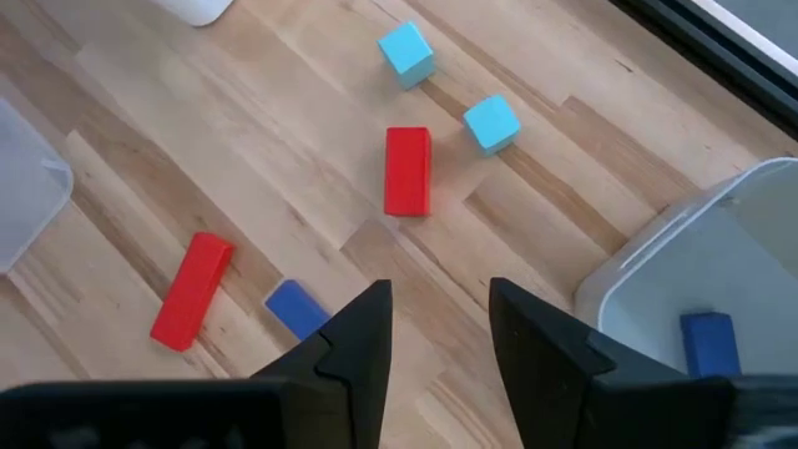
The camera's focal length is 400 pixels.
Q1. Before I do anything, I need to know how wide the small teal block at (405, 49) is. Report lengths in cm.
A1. 2.9 centimeters

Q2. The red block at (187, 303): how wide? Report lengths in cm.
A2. 3.2 centimeters

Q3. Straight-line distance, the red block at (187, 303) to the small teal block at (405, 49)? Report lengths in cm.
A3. 25.2 centimeters

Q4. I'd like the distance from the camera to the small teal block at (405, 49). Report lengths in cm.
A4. 28.6 centimeters

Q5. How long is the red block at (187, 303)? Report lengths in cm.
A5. 9.2 centimeters

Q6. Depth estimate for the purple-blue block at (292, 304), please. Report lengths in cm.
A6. 30.2 centimeters

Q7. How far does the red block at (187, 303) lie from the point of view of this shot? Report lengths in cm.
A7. 30.9 centimeters

